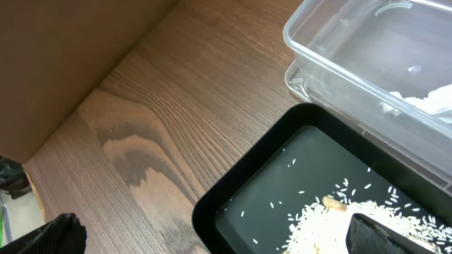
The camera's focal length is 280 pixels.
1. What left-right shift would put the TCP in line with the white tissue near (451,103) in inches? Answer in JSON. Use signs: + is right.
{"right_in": 8.5}
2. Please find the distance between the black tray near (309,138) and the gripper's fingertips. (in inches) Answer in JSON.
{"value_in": 9.9}
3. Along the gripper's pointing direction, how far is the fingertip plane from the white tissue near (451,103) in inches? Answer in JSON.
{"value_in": 6.5}
